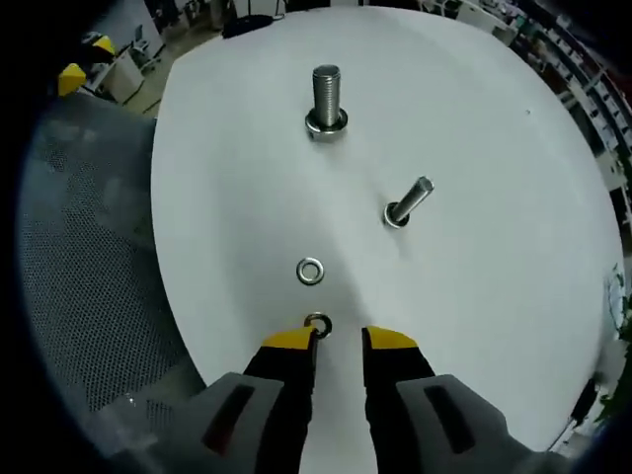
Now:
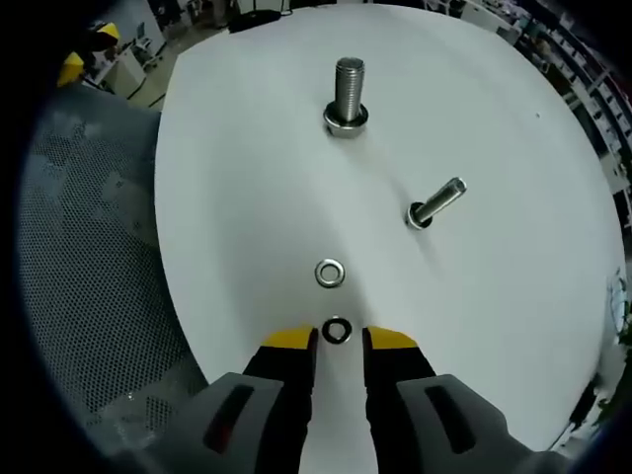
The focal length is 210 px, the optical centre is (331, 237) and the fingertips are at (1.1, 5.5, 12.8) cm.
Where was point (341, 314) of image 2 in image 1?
[322, 310]
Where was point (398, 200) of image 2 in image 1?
[376, 201]
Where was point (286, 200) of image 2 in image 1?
[271, 203]
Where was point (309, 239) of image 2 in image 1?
[293, 238]
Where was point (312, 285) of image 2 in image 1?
[294, 283]
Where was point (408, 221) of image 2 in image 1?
[385, 221]
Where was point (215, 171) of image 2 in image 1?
[207, 175]
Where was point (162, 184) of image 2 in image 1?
[158, 187]
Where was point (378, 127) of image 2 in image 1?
[359, 130]
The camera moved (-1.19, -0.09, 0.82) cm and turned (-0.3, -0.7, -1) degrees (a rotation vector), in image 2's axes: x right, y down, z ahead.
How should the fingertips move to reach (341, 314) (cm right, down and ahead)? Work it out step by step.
Match in image 1: (322, 310)
Lens distortion: small
Corrected for the turn = (322, 310) rotated by (0.3, 0.7, 1) degrees = (323, 309)
Parallax in x = 323 - 341 = -18 px
Pixels from centre = 323 - 331 = -8 px
Depth = (focal length * move right - pixels from centre * move ahead) / parallax = (210 * (-1.19) - (-8) * 0.82) / (-18) = (-249.9 - (-6.56)) / (-18) = -243.34 / (-18) = 13.5 cm
Right of the camera ~ 0.7 cm
Down from the camera ~ 5.2 cm
From the fingertips = (right, down, depth) - fingertips = (0.7, 5.2, 13.5) - (1.1, 5.5, 12.8) = (-0.4, -0.3, 0.7) cm
Would the fingertips close on that exact spot? maybe
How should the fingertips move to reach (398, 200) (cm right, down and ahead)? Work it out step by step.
Match in image 1: (376, 201)
Lens distortion: small
Corrected for the turn = (376, 201) rotated by (0.3, 0.7, 1) degrees = (379, 201)
Parallax in x = 379 - 398 = -19 px
Pixels from centre = 379 - 331 = 48 px
Depth = (focal length * move right - pixels from centre * move ahead) / parallax = (210 * (-1.19) - 48 * 0.82) / (-19) = (-249.9 - 39.36) / (-19) = -289.26 / (-19) = 15.2 cm
Right of the camera ~ 5.1 cm
Down from the camera ~ -2.8 cm
From the fingertips = (right, down, depth) - fingertips = (5.1, -2.8, 15.2) - (1.1, 5.5, 12.8) = (4.0, -8.3, 2.4) cm
Would the fingertips close on that exact spot? no
